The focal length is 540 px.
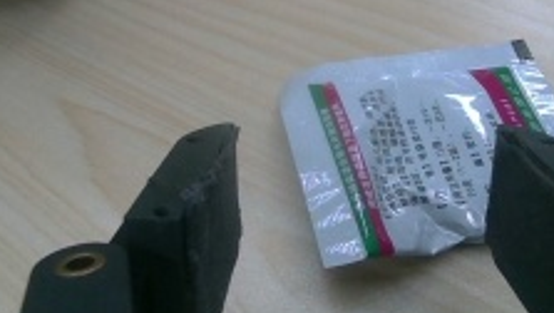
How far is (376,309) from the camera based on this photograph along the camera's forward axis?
0.131 meters

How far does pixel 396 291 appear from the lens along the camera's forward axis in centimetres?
13.3

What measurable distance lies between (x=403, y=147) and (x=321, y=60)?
5.0 centimetres

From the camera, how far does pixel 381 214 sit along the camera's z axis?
13.2 centimetres

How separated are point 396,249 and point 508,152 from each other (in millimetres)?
45

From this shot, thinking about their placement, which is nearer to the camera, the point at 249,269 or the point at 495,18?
the point at 249,269

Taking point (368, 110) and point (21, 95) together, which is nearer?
point (368, 110)

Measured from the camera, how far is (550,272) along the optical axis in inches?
3.06

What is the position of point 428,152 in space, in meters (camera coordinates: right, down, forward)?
(0.041, -0.001, 0.142)

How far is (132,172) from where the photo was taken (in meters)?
0.163

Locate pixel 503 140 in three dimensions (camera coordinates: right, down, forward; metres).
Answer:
(0.040, -0.003, 0.092)

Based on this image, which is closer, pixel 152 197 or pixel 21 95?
pixel 152 197

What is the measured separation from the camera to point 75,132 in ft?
0.573

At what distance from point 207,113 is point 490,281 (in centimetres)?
9.6

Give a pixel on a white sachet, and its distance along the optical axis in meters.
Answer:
(423,155), 0.142 meters

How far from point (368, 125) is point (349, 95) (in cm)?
1.3

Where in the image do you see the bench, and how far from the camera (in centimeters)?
[40, 113], 18.2 centimeters

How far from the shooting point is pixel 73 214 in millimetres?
157

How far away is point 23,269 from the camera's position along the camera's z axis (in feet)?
0.491
